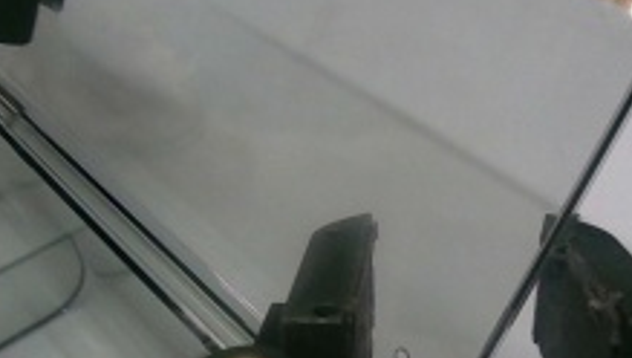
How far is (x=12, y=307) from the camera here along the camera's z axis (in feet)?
0.638

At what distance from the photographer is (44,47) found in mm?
201

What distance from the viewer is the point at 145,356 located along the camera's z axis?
0.178 metres

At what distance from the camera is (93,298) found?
19.4 centimetres

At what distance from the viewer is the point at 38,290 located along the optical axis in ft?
0.652

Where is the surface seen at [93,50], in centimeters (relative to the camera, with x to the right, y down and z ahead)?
(-6.1, -3.5, 18.7)

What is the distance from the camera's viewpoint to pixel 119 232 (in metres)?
0.158

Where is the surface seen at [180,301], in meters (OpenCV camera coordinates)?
(-0.027, 0.025, 0.131)

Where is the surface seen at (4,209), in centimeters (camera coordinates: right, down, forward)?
(-10.5, 1.1, 22.8)

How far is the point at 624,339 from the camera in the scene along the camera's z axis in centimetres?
6.6

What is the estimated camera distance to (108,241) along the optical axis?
0.157 m

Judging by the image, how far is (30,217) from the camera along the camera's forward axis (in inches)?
8.82
